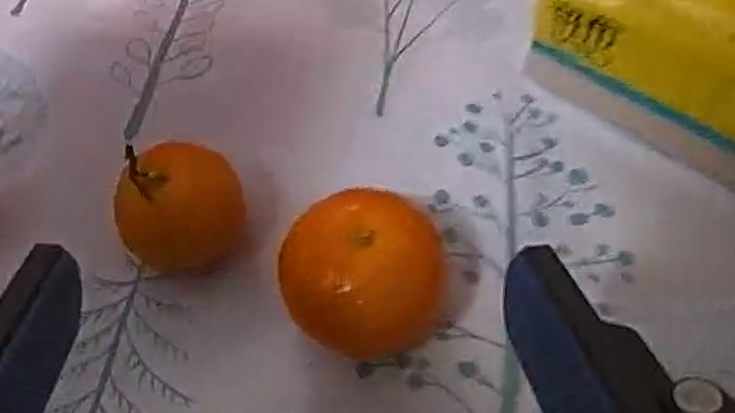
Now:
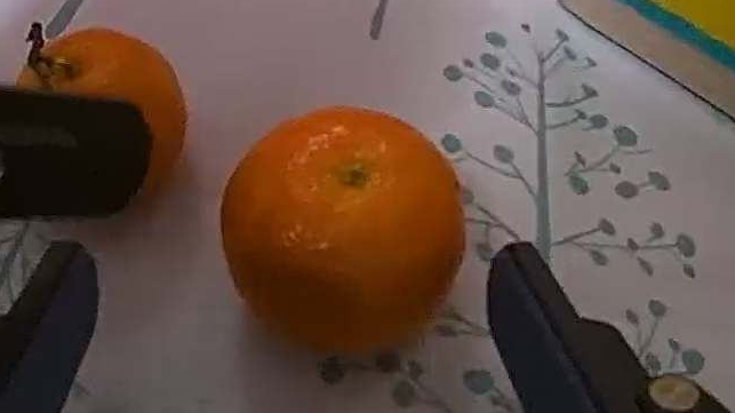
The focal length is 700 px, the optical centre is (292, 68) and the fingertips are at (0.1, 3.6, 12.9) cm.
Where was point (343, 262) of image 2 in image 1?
[364, 297]
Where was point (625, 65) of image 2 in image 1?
[579, 118]
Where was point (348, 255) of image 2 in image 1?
[366, 292]
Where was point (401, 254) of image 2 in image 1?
[403, 287]
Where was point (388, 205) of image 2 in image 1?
[390, 255]
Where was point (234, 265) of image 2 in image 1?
[290, 305]
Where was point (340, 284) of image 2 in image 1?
[363, 311]
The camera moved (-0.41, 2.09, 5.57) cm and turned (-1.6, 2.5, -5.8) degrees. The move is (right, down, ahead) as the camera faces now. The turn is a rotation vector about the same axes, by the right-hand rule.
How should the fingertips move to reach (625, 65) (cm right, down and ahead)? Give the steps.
Same point in image 1: (579, 118)
Lens distortion: too large to triangulate
Depth ≈ 17.7 cm
Right of the camera ≈ 9.2 cm
Down from the camera ≈ -0.1 cm
From the fingertips = (right, down, depth) − fingertips = (9.2, -0.1, 17.7) − (0.1, 3.6, 12.9) = (9.1, -3.7, 4.8) cm
Would the fingertips close on that exact spot? no
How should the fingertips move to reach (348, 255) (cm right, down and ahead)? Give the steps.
Same point in image 1: (366, 292)
Lens distortion: small
Corrected for the turn = (366, 292) rotated by (1.6, -2.5, 5.8) degrees = (313, 275)
Shift in x = 313 − 348 = -35 px
Pixels from centre = 313 − 292 = 21 px
Depth = (focal length × move right − pixels from centre × move ahead) ÷ shift = (700 × (-0.41) − 21 × 5.57) ÷ (-35) = (-287 − 116.97) ÷ (-35) = -403.97 ÷ (-35) = 11.5 cm
Right of the camera = (x − centre x) × depth ÷ focal length = (348 − 292) × 11.5 ÷ 700 = 0.9 cm
Down from the camera = (y − centre y) × depth ÷ focal length = (255 − 68) × 11.5 ÷ 700 = 3.1 cm
From the fingertips = (right, down, depth) − fingertips = (0.9, 3.1, 11.5) − (0.1, 3.6, 12.9) = (0.8, -0.5, -1.4) cm
Would the fingertips close on that exact spot? yes
